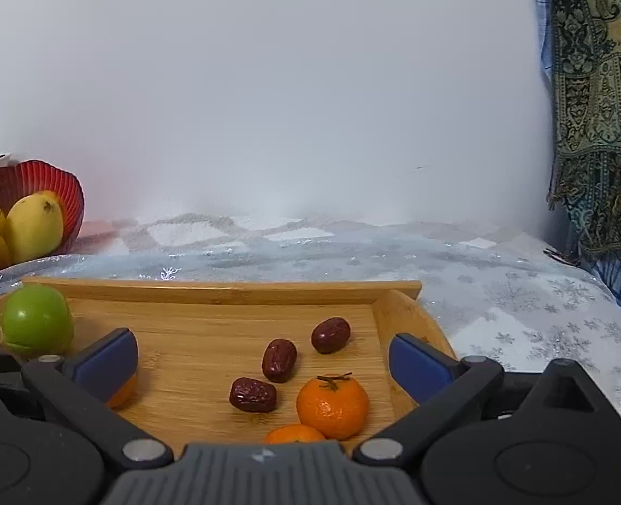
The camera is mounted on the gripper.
Q: Now find how far the spot at pixel [388, 92] is from the spot at pixel [436, 47]. Report lengths in cm. Just the number.
A: 10.5
Q: How far from the camera would you say the spot at pixel [257, 380] is? Report lengths in cm. Just the number.
A: 24.0
Q: The spot at pixel [125, 237] or the spot at pixel [475, 411]: which one is nearer the camera?
A: spot at pixel [475, 411]
Q: Find the distance between the spot at pixel [173, 218] and the spot at pixel [125, 237]. Report lengths in cm. Just the number.
A: 9.6
Q: What's the depth to the spot at pixel [388, 92]? Report lengths in cm. Just the number.
A: 56.0
